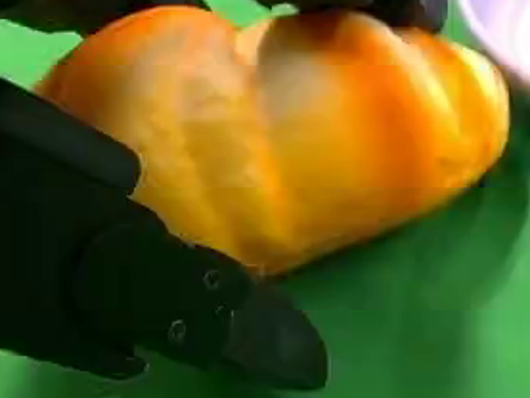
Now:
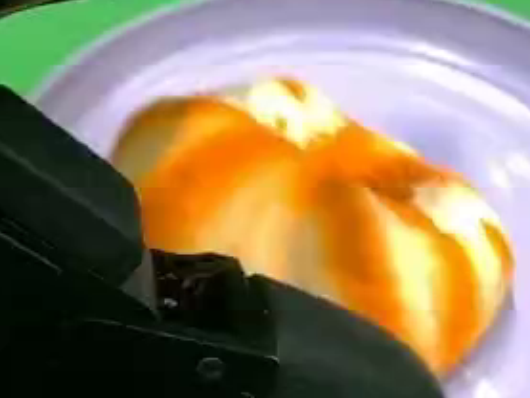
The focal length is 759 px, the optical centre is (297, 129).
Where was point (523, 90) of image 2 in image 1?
out of view
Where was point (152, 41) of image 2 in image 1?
out of view
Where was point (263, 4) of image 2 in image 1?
out of view
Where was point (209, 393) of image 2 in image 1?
on the gripper
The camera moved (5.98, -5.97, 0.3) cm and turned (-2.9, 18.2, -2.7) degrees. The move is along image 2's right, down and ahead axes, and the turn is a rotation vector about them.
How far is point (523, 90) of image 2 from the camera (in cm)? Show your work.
In image 1: out of view, so can't triangulate
Depth by eye: about 26.0 cm
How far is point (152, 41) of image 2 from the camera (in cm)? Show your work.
In image 1: out of view, so can't triangulate
Depth by eye: about 26.5 cm
